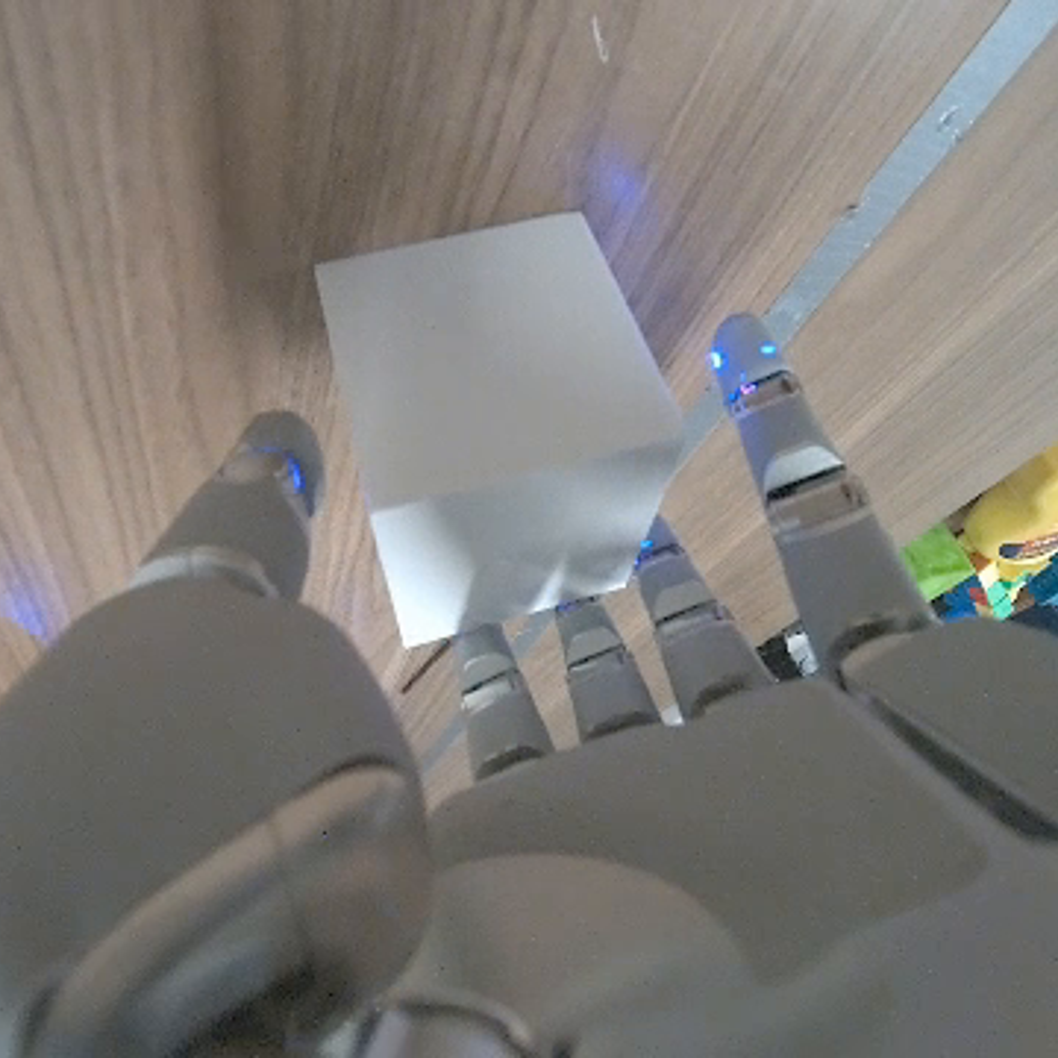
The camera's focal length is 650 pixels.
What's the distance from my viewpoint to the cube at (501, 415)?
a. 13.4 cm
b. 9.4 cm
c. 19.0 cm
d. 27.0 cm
a.
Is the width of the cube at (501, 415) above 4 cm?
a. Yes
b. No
a.
